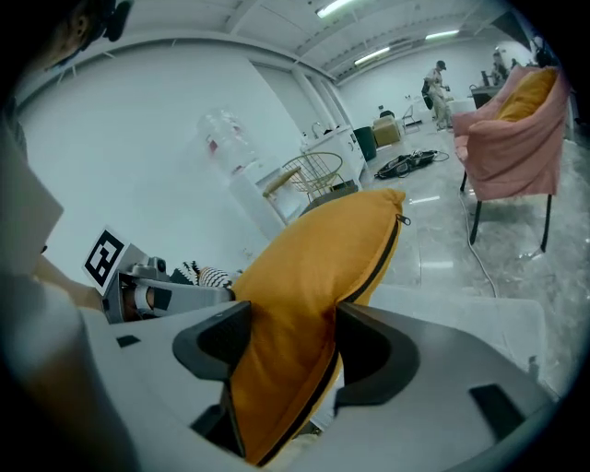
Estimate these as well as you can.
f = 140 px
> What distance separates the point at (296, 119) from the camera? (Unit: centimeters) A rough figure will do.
195 cm
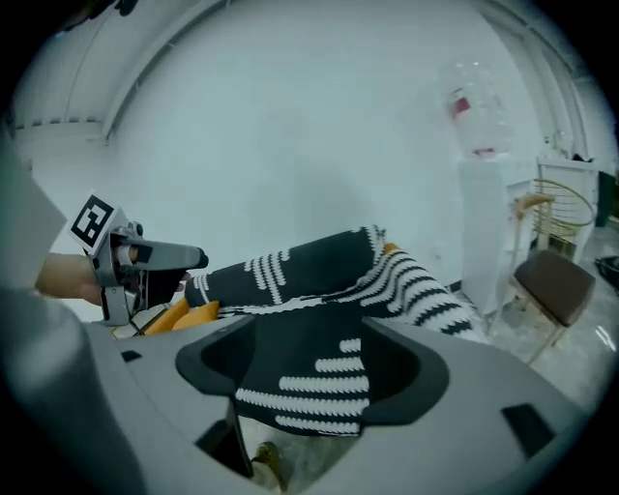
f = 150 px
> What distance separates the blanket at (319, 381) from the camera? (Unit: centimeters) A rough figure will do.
37 cm
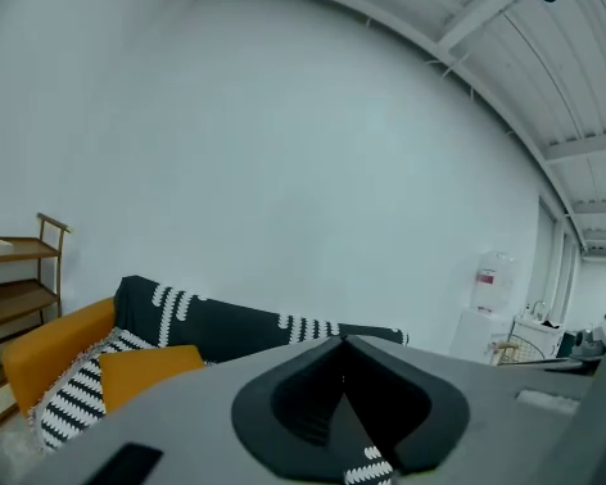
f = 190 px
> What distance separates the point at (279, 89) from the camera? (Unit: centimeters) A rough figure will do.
94 cm
